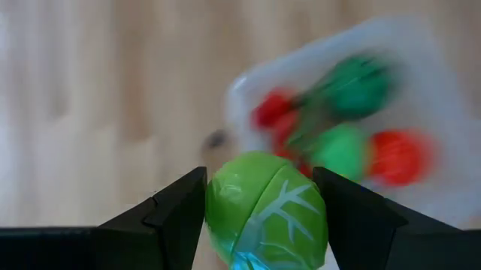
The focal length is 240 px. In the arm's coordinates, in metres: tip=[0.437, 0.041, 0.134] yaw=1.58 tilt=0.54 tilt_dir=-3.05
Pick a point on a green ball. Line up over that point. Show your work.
Green ball: pixel (264, 210)
Going straight down, the gripper lands at: (265, 179)
Error right in the image ≈ -0.001 m
Error up in the image ≈ -0.011 m
Image right, in the arm's axes = (cos(yaw), sin(yaw)) = (cos(1.58), sin(1.58)) = (-0.009, 1.000)
Image up, in the arm's axes = (-sin(yaw), cos(yaw)) = (-1.000, -0.009)
Move = error right * image right + error up * image up = -0.001 * (-0.009, 1.000) + (-0.011) * (-1.000, -0.009) = (0.011, -0.001) m
New position = tip + move = (0.437, 0.041) + (0.011, -0.001) = (0.448, 0.040) m
Distance to move = sqrt(0.011^2 + (-0.001)^2) = 0.011 m
Already lined up (within 0.02 m)? 0.011 < 0.02, so yes
